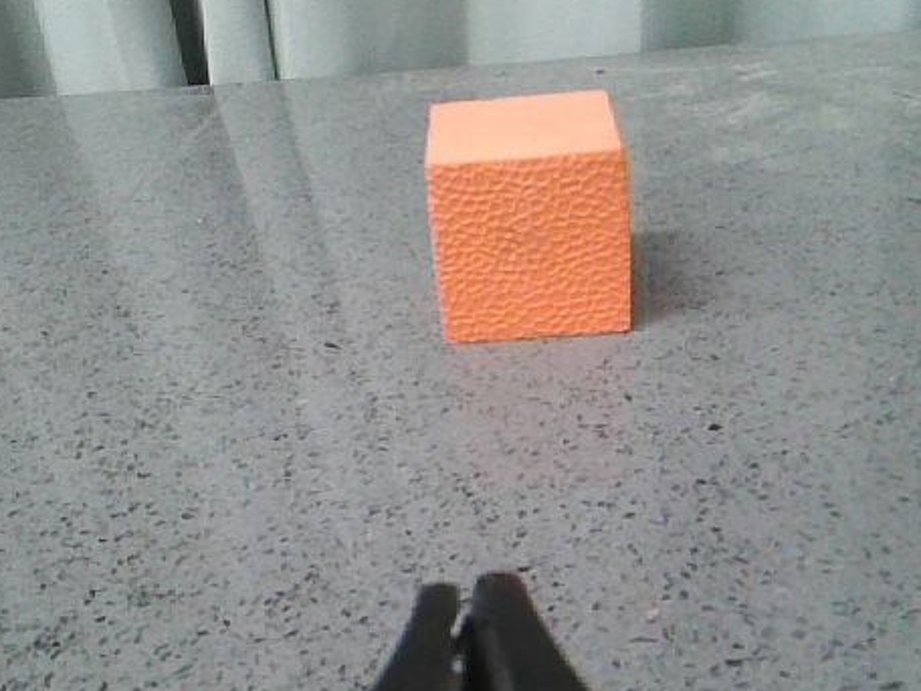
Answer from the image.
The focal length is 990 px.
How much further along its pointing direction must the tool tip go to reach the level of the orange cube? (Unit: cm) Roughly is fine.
19
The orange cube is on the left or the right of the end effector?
right
